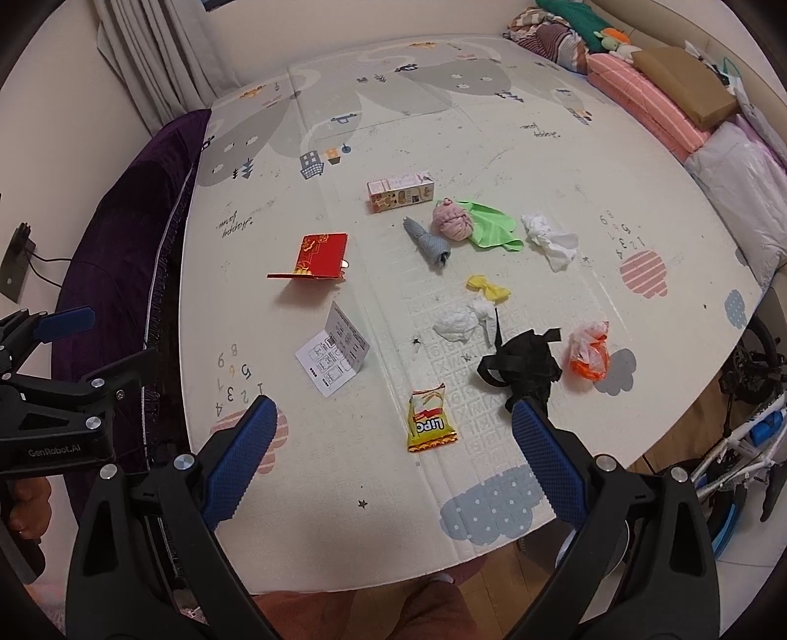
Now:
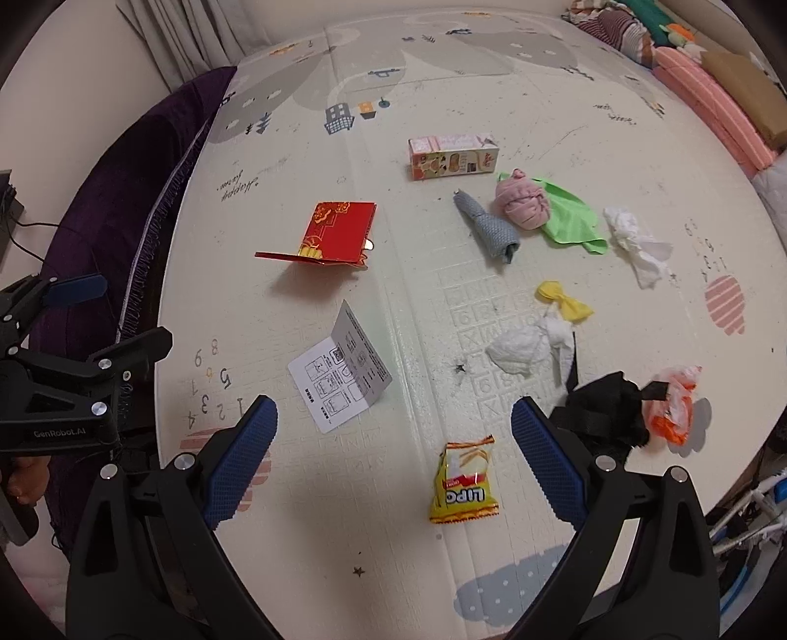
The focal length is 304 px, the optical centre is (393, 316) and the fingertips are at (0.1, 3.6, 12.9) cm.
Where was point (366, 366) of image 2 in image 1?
[352, 343]
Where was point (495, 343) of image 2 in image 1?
[438, 321]
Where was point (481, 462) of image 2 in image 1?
[437, 400]
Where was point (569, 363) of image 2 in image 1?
[494, 329]
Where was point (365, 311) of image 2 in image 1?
[348, 308]
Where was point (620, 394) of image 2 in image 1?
[530, 343]
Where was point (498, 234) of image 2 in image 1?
[434, 247]
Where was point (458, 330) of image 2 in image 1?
[412, 315]
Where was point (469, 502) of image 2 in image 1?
[434, 430]
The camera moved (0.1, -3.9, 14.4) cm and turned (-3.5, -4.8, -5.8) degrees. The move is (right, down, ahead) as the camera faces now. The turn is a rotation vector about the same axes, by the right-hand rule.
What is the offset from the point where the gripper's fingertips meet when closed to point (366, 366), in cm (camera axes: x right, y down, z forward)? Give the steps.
Same point in image 1: (352, 343)
Lens distortion: small
With the camera's turn undone = (352, 343) rotated by (3.5, 4.8, 5.8) degrees = (376, 321)
Disparity in y = 321 - 366 = -45 px
Pixels from centre = 321 - 316 = 5 px
Depth = (focal length * move down - pixels from centre * move ahead) / disparity = (304 * (-3.9) - 5 * 14.4) / (-45) = (-1185.6 - 72) / (-45) = -1257.6 / (-45) = 27.9 cm
Right of the camera = (x - centre x) * depth / focal length = (366 - 393) * 27.9 / 304 = -2.5 cm
Down from the camera = (y - centre y) * depth / focal length = (366 - 316) * 27.9 / 304 = 4.6 cm
From the fingertips = (right, down, depth) - fingertips = (-2.5, 4.6, 27.9) - (0.1, 3.6, 12.9) = (-2.6, 1.0, 15.0) cm
Between the fingers? no
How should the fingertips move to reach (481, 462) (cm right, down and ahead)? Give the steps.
Same point in image 1: (437, 400)
Lens distortion: too large to triangulate
Depth: about 24.6 cm
Right of the camera: about 8.1 cm
Down from the camera: about 13.3 cm
From the fingertips = (right, down, depth) - fingertips = (8.1, 13.3, 24.6) - (0.1, 3.6, 12.9) = (8.0, 9.7, 11.7) cm
Between the fingers? no
